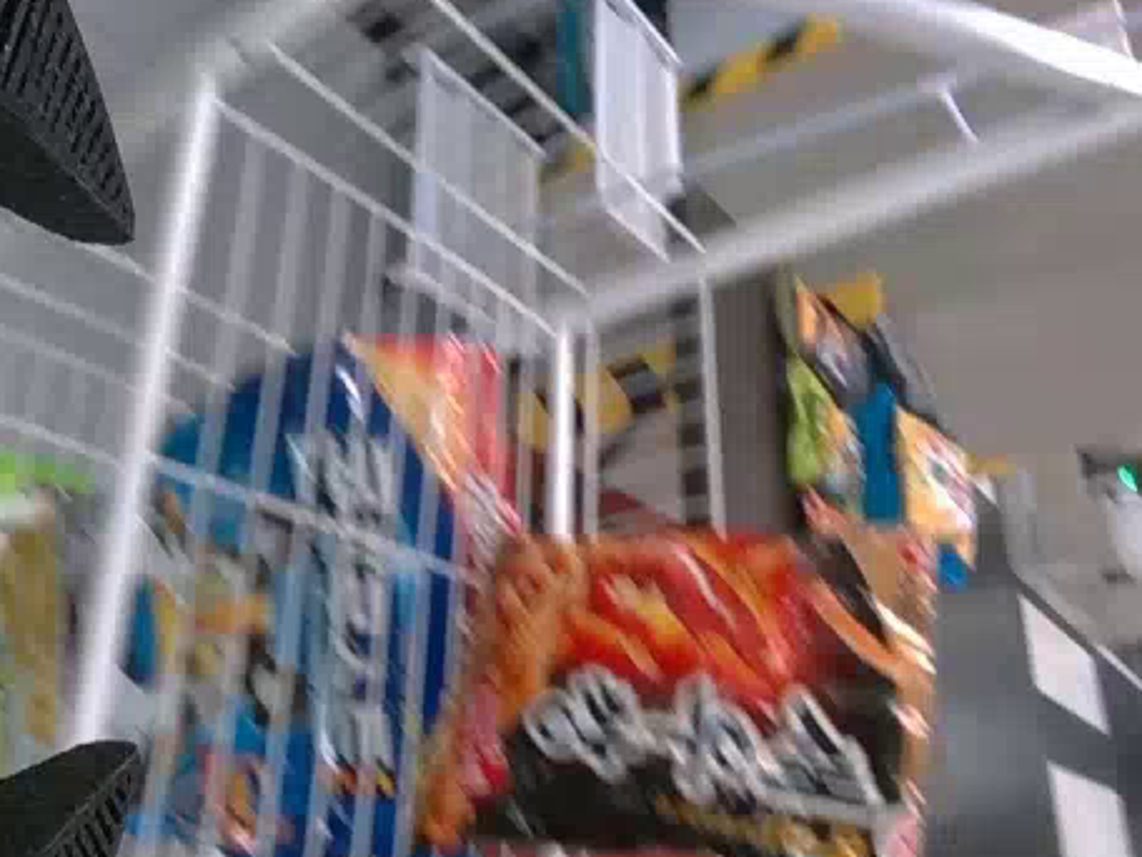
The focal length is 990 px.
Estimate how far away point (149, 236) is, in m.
1.498
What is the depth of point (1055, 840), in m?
4.964
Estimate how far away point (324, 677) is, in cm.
47.2
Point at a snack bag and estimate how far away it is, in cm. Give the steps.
Position in the image: (674, 687)
Edge pixels: (470, 664), (916, 746)
Size in pixels = sqrt((916 - 470)^2 + (746 - 664)^2) = 453 px
Actual size: about 18.5 cm
Distance from the camera = focal length * actual size / size in pixels = 990 * 18.5 / 453 = 40.4 cm
